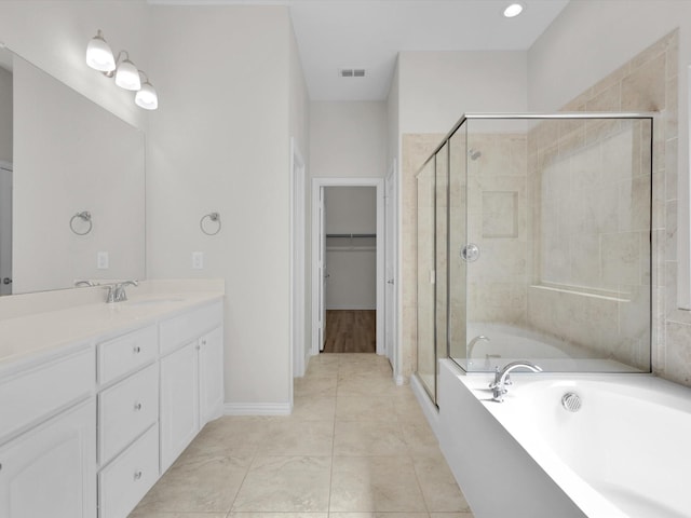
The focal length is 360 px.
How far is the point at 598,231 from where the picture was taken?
77.4 inches

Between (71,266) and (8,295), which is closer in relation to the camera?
(8,295)

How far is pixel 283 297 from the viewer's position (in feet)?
8.59

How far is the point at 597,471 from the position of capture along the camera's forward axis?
1465 mm

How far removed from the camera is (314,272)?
4152 mm

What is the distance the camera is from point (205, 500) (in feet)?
5.63

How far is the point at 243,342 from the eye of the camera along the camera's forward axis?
103 inches

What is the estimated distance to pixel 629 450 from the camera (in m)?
1.44

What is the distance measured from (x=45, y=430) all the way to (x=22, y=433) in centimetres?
7

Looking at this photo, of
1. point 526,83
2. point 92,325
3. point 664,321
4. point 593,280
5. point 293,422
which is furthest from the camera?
point 526,83

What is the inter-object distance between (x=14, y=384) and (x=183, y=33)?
2.61 m

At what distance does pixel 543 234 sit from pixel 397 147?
63.1 inches

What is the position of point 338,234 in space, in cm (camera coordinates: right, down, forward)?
(-14, -47, 707)

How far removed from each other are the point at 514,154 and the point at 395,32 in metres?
1.63

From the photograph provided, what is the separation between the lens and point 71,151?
73.7 inches

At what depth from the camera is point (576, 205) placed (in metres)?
2.05

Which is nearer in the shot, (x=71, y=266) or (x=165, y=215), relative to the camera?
(x=71, y=266)

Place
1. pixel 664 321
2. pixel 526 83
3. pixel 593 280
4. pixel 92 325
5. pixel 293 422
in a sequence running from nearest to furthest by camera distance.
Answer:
1. pixel 92 325
2. pixel 664 321
3. pixel 593 280
4. pixel 293 422
5. pixel 526 83

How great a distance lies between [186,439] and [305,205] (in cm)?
231

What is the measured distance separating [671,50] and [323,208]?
3272 millimetres

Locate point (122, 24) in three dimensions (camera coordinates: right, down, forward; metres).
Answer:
(-1.42, -1.50, 2.32)

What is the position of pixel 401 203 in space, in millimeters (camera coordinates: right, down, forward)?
(498, -498, 3258)

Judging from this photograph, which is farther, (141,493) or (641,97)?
(641,97)
